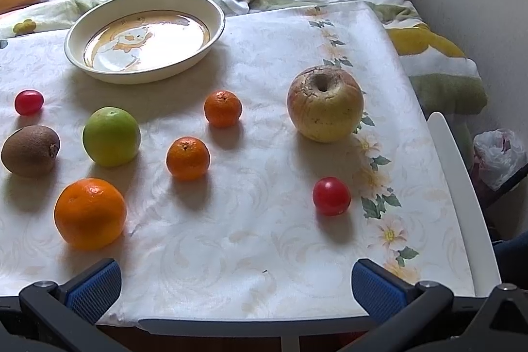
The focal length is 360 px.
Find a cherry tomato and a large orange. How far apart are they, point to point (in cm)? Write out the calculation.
Cherry tomato: pixel (332, 198), depth ≈ 27.7 cm
Large orange: pixel (89, 211), depth ≈ 24.3 cm
Gap across the image ≈ 18.0 cm
Depth gap = 27.7 - 24.3 = 3.4 cm
Total distance = √(gap across the image² + depth gap²) = √(18.0² + 3.4²) = 18.3 cm
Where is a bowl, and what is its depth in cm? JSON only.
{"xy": [154, 34], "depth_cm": 42.8}
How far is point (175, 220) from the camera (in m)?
0.29
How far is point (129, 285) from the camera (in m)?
0.25
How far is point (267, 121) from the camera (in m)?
0.35
